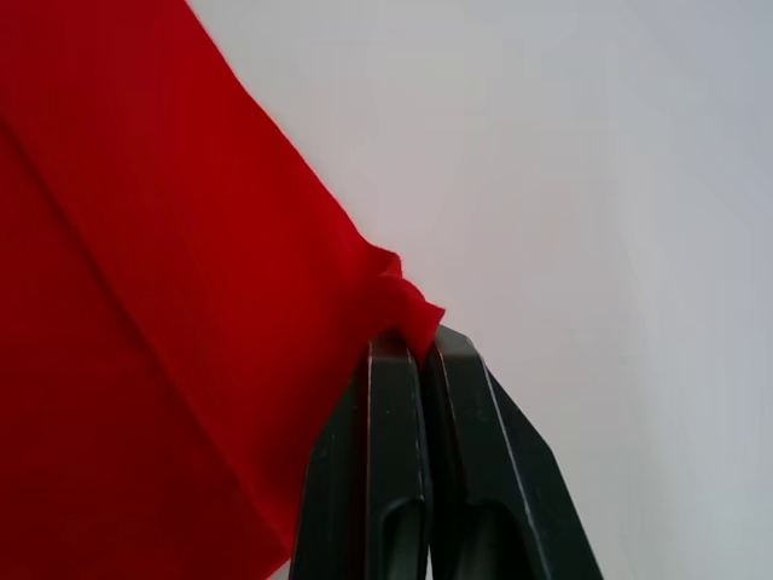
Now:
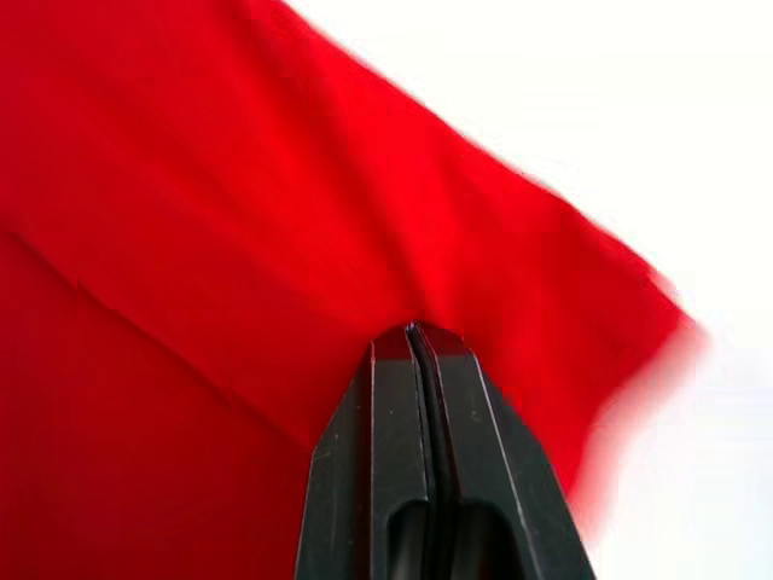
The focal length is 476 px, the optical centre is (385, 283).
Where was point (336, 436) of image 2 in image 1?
on the gripper
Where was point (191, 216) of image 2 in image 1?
out of view
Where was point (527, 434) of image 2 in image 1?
on the gripper
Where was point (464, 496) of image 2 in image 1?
on the gripper
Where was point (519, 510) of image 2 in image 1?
on the gripper
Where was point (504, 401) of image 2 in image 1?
on the gripper
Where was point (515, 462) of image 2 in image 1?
on the gripper
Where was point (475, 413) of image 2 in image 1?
on the gripper
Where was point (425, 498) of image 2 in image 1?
on the gripper
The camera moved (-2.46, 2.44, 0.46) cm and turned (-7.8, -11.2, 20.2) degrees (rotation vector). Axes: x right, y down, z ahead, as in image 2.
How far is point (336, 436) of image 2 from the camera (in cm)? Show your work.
In image 1: it moves with the camera, so can't triangulate
Estimated depth ≈ 6.3 cm
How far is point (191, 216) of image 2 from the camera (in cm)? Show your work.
In image 1: out of view, so can't triangulate
Estimated depth ≈ 9.7 cm
